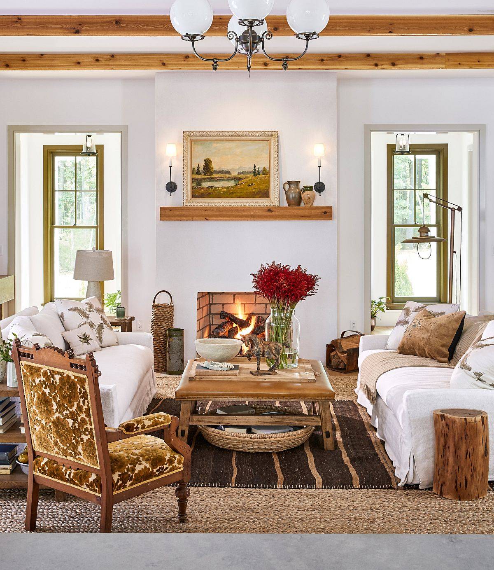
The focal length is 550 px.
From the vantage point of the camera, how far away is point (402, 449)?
3020 mm

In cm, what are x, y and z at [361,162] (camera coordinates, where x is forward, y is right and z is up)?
(605, 125, 134)

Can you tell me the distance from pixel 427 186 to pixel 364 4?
13.0 ft

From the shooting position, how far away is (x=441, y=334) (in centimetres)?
404

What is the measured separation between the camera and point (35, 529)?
2.41 meters

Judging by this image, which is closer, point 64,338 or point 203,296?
point 64,338

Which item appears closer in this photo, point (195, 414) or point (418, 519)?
point (418, 519)

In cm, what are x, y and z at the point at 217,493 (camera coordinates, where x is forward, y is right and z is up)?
(289, -15, -109)

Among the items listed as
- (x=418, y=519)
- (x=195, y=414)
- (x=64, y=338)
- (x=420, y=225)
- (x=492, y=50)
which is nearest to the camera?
(x=418, y=519)

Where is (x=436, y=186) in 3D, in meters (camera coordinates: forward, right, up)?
(7.90, 2.71, 1.41)

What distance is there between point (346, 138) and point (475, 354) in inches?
139

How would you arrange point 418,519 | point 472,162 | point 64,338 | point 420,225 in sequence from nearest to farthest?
point 418,519 → point 64,338 → point 472,162 → point 420,225

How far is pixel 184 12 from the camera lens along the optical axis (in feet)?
9.32

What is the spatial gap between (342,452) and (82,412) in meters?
1.88

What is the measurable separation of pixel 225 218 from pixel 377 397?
270 centimetres

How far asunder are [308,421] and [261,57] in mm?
3750

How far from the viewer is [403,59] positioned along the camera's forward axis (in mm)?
5609

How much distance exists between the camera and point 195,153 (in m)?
5.83

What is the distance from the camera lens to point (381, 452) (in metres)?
3.47

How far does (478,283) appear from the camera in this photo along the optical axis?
20.0 feet

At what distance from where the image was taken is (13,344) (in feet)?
7.86

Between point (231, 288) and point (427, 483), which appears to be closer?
point (427, 483)

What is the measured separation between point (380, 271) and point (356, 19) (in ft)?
13.5
